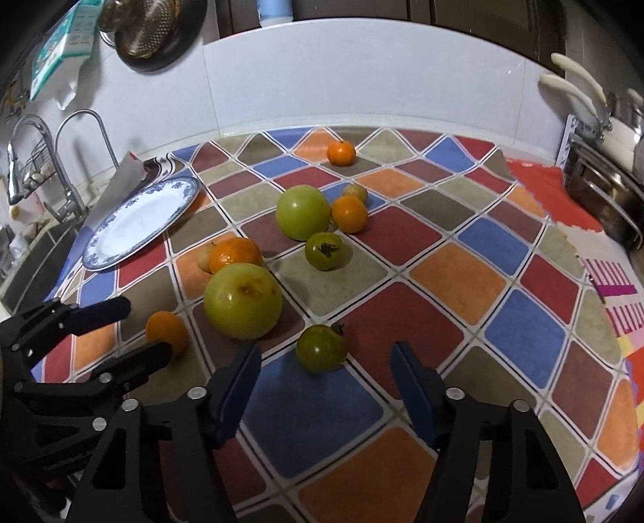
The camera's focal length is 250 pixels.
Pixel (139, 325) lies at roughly 16.9 centimeters from the camera.
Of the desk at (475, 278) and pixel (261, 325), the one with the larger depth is the desk at (475, 278).
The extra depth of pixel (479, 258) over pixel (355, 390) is 6.3 centimeters.
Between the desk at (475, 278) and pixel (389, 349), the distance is 10.1 centimeters.
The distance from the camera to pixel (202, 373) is 14.1 centimeters.
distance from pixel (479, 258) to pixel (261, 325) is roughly 19.1 centimeters
